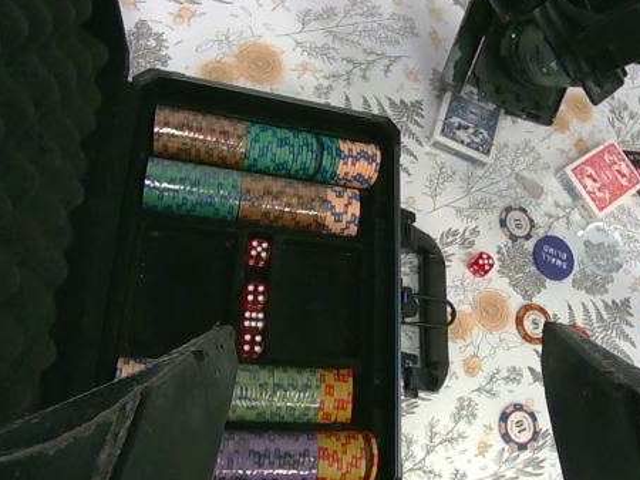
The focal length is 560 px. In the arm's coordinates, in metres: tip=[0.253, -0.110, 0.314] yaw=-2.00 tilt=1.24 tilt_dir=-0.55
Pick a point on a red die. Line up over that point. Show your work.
Red die: at (481, 264)
Going straight down, the gripper lands at: (260, 419)
Offset right in the image ≈ 0.194 m
Offset up in the image ≈ 0.146 m
Image right, in the arm's axes = (cos(yaw), sin(yaw)) = (cos(-2.00), sin(-2.00)) = (-0.416, -0.909)
Image up, in the arm's axes = (-sin(yaw), cos(yaw)) = (0.909, -0.416)
Move = offset right × image right + offset up × image up = 0.194 × (-0.416, -0.909) + 0.146 × (0.909, -0.416) = (0.052, -0.237) m
Target = tip + move = (0.253, -0.110) + (0.052, -0.237) = (0.305, -0.347) m
Distance to move = √(0.052² + (-0.237)²) = 0.243 m
Lined up before moving (within 0.02 m)? 0.243 ≥ 0.02, so no
